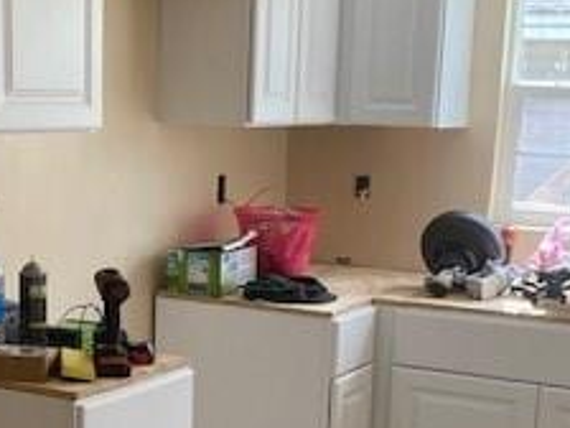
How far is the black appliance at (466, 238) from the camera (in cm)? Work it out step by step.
Edge pixels: (419, 244), (503, 244)
Real size ≈ 28.2 cm
Size in the image = 503 − 419 = 84 px
Focal length ≈ 1260 px
Distance from the camera = focal length × real size ÷ size in the image = 1260 × 28.2 ÷ 84 = 423.0 cm
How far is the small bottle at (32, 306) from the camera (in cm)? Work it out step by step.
Edge pixels: (33, 260), (32, 342)
Real size ≈ 20.0 cm
Size in the image = √((33 − 32)² + (342 − 260)²) = 82 px
Distance from the camera = focal length × real size ÷ size in the image = 1260 × 20.0 ÷ 82 = 307.3 cm
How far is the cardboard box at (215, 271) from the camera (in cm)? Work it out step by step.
Edge pixels: (162, 276), (257, 264)
Real size ≈ 30.3 cm
Size in the image = √((257 − 162)² + (276 − 264)²) = 96 px
Distance from the camera = focal length × real size ÷ size in the image = 1260 × 30.3 ÷ 96 = 397.7 cm
